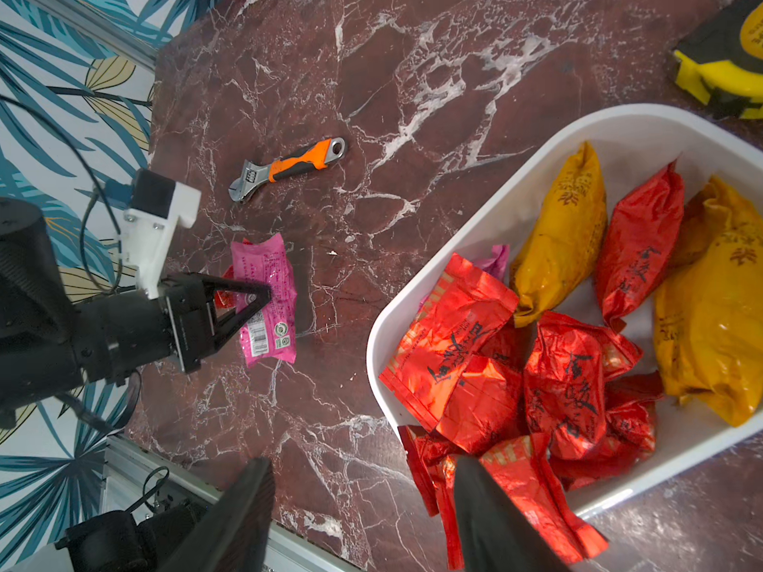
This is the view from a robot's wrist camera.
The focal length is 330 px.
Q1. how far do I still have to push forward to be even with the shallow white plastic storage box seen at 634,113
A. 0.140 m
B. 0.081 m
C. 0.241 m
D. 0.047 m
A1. A

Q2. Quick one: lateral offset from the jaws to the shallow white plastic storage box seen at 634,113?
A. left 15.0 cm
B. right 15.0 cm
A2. B

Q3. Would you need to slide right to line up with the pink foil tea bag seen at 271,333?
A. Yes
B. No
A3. B

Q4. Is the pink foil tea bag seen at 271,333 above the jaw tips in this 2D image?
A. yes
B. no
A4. A

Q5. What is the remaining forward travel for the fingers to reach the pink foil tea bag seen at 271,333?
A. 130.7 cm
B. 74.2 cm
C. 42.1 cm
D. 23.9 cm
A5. D

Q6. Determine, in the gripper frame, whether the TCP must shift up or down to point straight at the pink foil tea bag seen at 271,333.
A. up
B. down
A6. B

